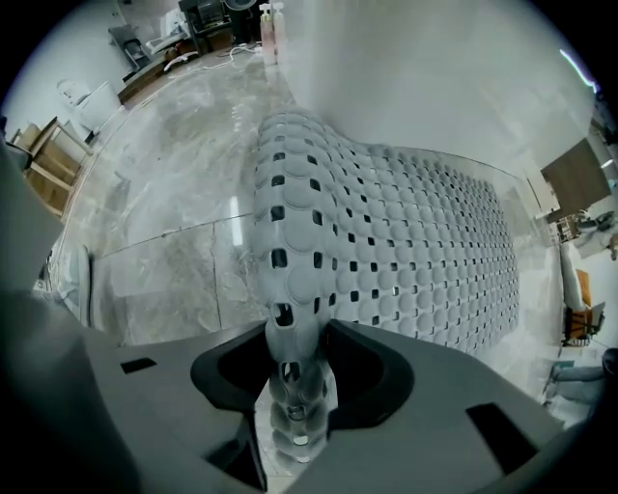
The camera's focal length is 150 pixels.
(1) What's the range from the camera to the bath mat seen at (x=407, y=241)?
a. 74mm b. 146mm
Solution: b.
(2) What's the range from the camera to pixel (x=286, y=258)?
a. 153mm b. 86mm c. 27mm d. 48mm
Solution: b.
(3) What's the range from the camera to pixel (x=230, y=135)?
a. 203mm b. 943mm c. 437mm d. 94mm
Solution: a.
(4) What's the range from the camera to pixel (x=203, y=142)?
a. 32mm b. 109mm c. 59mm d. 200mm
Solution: d.
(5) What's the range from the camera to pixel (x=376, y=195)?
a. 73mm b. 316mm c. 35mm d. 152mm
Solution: d.
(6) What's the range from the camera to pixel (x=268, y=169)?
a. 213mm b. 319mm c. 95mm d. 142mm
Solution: c.
